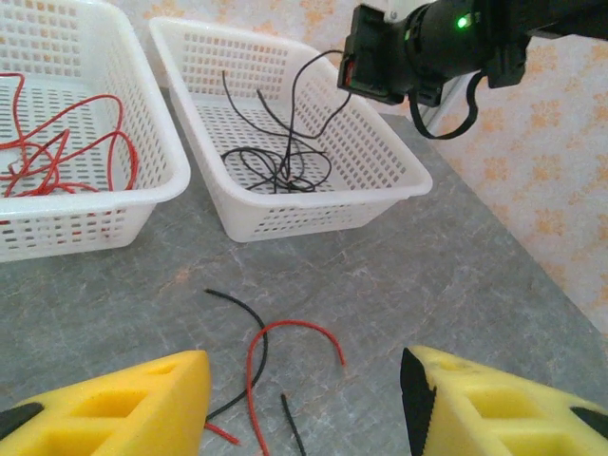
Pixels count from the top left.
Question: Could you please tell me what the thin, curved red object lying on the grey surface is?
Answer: It is a piece of red cable.

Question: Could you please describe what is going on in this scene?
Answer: Two white plastic baskets stand on a grey surface, with red cables in the left one and black cables in the right one. A black robotic gripper at the upper right is over the right basket, and more red and black cables lie loose on the surface. The yellow fingers of another gripper are visible at the bottom of the picture.

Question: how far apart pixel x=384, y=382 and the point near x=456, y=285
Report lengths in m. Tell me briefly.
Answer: I get 0.199 m.

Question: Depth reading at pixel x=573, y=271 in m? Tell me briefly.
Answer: Somewhere near 0.623 m.

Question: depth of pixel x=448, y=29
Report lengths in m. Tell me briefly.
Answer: It's roughly 0.247 m from the lens.

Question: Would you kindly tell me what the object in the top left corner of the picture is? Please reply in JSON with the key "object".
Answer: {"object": "white plastic basket"}

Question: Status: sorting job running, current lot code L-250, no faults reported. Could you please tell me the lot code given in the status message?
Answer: The current lot code is L-250.

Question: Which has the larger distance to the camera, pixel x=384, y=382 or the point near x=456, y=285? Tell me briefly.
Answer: The point near x=456, y=285 is the farther one.

